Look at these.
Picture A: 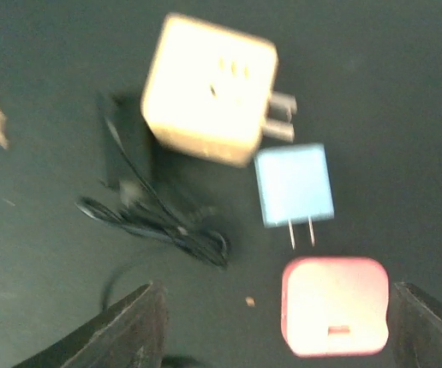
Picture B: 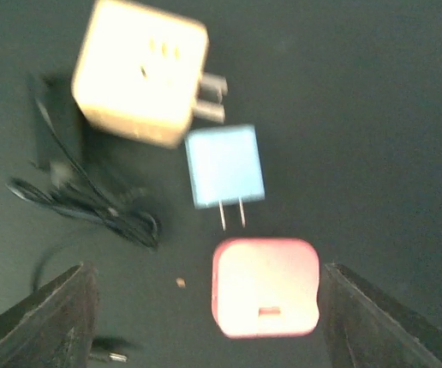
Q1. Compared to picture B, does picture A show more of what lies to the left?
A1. Yes

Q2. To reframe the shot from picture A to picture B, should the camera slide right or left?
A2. Right

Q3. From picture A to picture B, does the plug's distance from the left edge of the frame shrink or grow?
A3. Shrink

